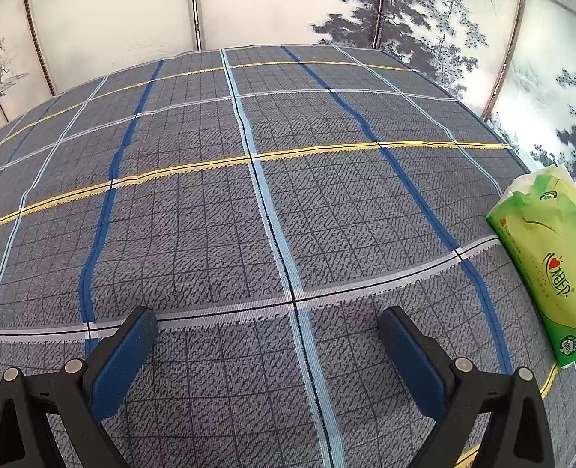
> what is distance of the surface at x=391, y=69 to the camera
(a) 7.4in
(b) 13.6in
(b)
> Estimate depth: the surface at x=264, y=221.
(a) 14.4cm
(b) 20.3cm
(a)
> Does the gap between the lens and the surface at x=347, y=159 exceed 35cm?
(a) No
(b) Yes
(a)
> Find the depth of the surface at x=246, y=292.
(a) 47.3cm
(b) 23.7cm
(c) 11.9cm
(c)
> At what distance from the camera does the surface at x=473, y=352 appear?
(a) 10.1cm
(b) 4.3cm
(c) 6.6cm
(a)
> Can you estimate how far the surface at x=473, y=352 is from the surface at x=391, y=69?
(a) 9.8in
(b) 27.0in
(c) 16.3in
(c)
